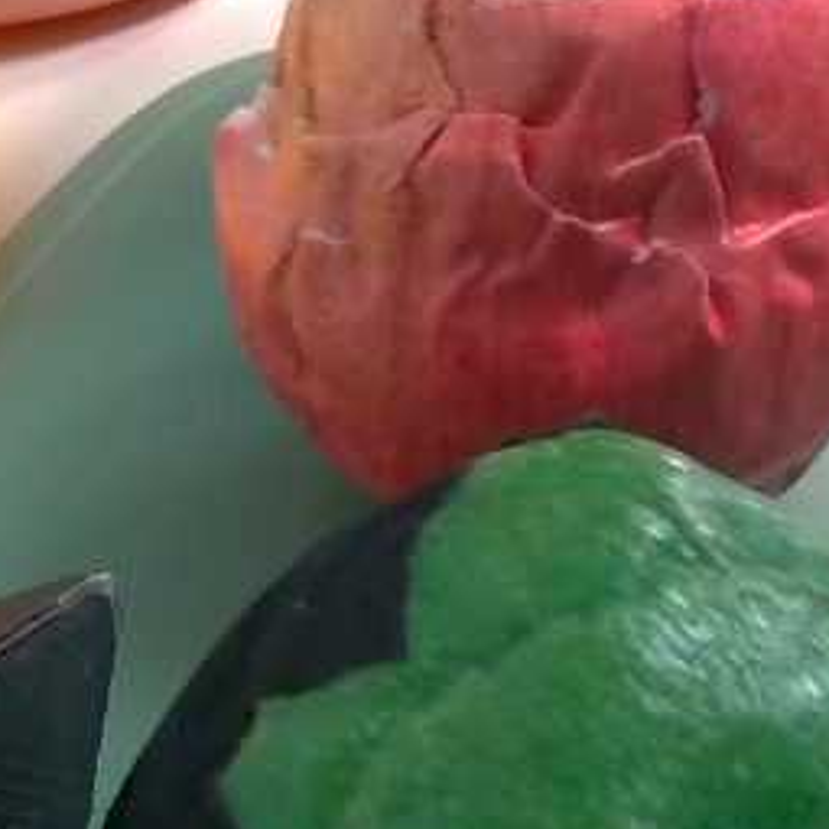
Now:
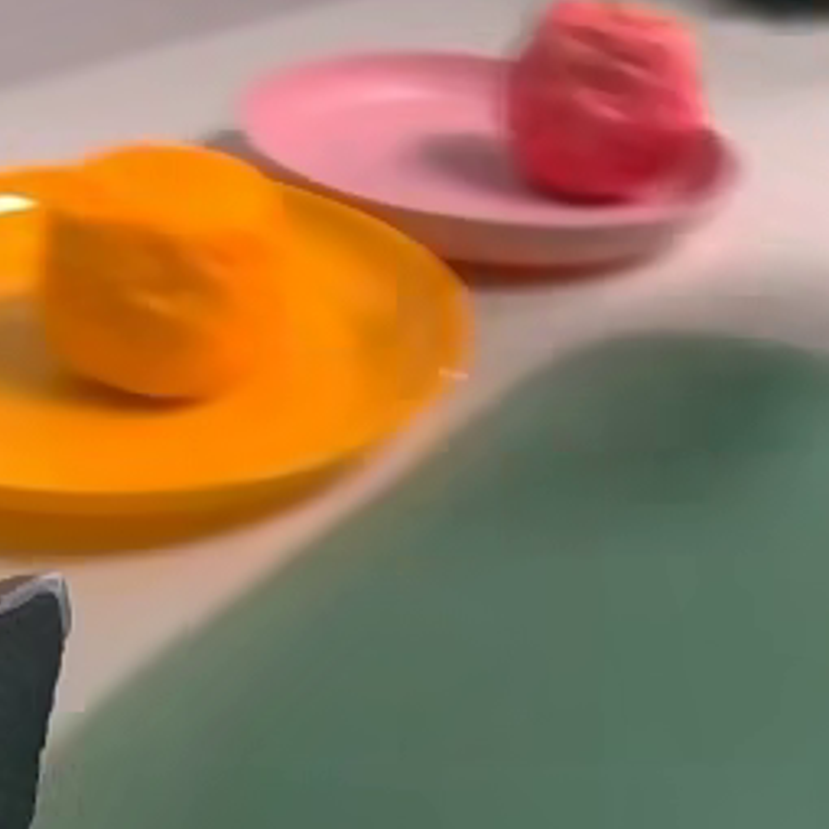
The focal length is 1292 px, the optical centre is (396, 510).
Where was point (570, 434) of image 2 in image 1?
[196, 212]
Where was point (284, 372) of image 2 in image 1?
out of view
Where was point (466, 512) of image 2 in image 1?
[69, 372]
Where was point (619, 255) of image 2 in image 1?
out of view
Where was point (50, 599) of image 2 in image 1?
on the gripper
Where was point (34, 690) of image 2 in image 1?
on the gripper
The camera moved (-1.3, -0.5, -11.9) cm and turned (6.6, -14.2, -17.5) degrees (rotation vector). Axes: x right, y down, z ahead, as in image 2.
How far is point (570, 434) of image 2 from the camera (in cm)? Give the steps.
In image 1: (196, 212)
Lens distortion: small
With the camera's turn undone = (196, 212) rotated by (-6.6, 14.2, 17.5) degrees = (589, 367)
Shift in y = 367 - 434 = -67 px
Pixels from centre = 367 - 510 = -143 px
Depth = (focal length * move down - pixels from centre * move ahead) / shift = (1292 * (-0.5) - (-143) * (-11.9)) / (-67) = (-646 - 1701.7) / (-67) = -2347.7 / (-67) = 35.0 cm
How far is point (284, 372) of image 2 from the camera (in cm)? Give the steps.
In image 1: out of view, so can't triangulate
Depth ~ 36.0 cm
